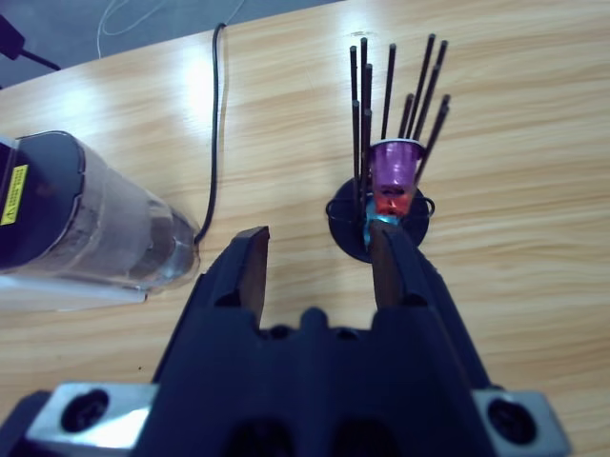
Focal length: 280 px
1. What's the camera's distance to the capsule rack at (386, 205)?
18.1cm
2. how far away is the surface at (559, 362) from the camera in this shot
26.1cm
3. Which sits closer to the camera, the surface at (525, 201) or the surface at (130, 172), in this frame?
The surface at (525, 201)
4. Report the depth value at the surface at (71, 406).
4.8cm
5. Which is nearer to the camera, would you say: the surface at (128, 31) or the surface at (477, 108)?
The surface at (477, 108)
6. In three-dimensional space, how far apart are the surface at (130, 172) and the surface at (128, 31)?
185.5cm
7. What is the true 3D distance from the surface at (477, 108) to the capsule rack at (386, 205)?
26.9cm
